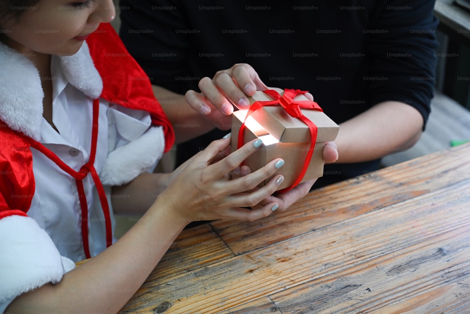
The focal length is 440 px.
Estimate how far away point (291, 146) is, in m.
0.888
